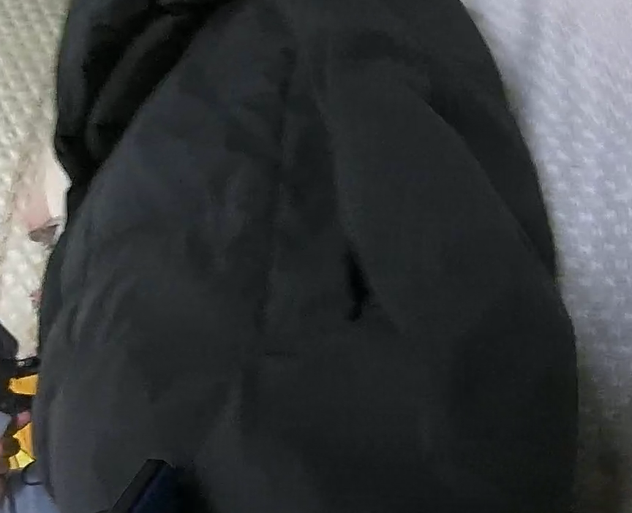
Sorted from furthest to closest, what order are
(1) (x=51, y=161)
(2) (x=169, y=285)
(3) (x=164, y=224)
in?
(1) (x=51, y=161) → (3) (x=164, y=224) → (2) (x=169, y=285)

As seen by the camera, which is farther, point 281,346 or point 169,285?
point 169,285

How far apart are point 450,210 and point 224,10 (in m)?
0.27

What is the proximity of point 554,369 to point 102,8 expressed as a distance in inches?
14.20

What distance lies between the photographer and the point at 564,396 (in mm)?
74

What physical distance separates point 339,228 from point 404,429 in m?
0.07

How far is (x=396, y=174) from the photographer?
9.9 cm

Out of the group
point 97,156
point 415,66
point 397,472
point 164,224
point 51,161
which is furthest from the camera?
point 51,161

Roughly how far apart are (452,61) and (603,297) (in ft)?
0.25

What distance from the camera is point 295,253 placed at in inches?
5.47

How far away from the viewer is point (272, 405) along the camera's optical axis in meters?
0.11

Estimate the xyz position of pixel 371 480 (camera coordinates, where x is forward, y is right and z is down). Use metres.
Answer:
(0.081, 0.011, 0.044)

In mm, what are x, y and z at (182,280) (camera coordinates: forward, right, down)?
(162, -49, 8)

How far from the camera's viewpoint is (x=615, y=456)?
0.268 feet

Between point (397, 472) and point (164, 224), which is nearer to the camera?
point (397, 472)

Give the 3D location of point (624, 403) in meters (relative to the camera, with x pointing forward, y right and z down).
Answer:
(0.084, 0.073, 0.031)

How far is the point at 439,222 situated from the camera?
3.60 inches

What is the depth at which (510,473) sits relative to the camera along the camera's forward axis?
70 mm

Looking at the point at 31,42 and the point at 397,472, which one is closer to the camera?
the point at 397,472

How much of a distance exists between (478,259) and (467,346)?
0.69 inches

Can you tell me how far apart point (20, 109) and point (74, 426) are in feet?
3.97

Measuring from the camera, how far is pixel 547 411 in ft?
0.24

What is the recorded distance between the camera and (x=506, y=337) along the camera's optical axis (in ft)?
0.26
